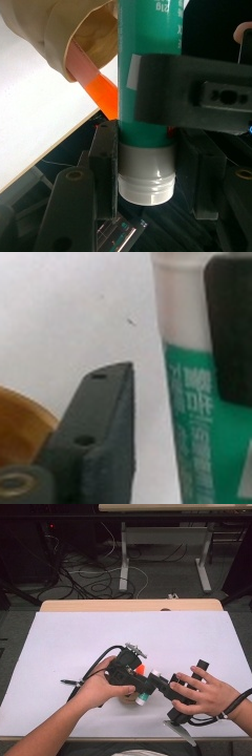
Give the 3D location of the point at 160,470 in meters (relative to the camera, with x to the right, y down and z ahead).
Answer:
(0.016, 0.043, 0.229)

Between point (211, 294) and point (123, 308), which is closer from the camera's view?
point (211, 294)

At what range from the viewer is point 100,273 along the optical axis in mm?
252

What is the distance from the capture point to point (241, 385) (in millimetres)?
74

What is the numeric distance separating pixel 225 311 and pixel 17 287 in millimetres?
182

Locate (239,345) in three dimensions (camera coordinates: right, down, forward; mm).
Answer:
(16, -5, 71)

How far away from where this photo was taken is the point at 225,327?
7.2 centimetres

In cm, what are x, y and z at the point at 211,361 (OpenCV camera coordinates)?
(1.3, -0.2, 7.6)

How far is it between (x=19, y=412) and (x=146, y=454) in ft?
0.311

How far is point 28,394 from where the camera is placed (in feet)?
0.739

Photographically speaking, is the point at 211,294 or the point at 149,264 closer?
the point at 211,294

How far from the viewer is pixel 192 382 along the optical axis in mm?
80

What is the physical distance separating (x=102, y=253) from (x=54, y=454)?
19.1 centimetres

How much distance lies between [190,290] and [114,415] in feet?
0.093

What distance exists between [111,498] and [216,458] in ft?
0.061

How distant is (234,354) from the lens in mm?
73

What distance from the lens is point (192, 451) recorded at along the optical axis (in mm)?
85

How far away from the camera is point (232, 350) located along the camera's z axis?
7.2cm

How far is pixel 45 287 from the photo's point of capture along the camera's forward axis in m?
0.242

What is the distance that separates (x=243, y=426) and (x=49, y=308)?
17.4 centimetres
